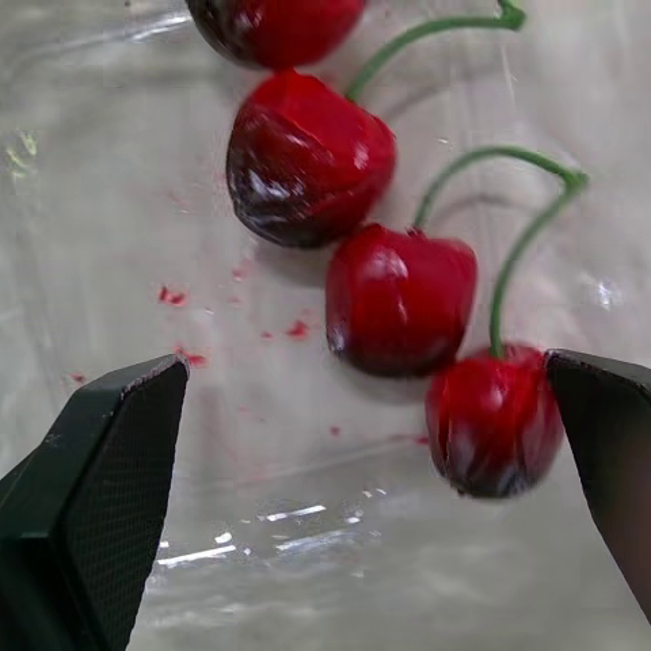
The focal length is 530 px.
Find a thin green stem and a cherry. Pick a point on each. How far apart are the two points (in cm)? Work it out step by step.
Thin green stem: at (511, 19), depth: about 10.8 cm
Cherry: at (275, 34), depth: about 9.0 cm
Difference in the image plane: about 4.8 cm
Depth difference = 10.8 - 9.0 = 1.8 cm
Distance = sqrt(difference in the image plane^2 + depth difference^2) = sqrt(4.8^2 + 1.8^2) = 5.1 cm
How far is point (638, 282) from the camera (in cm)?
11.3
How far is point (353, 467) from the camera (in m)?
0.118
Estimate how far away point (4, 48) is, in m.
0.108
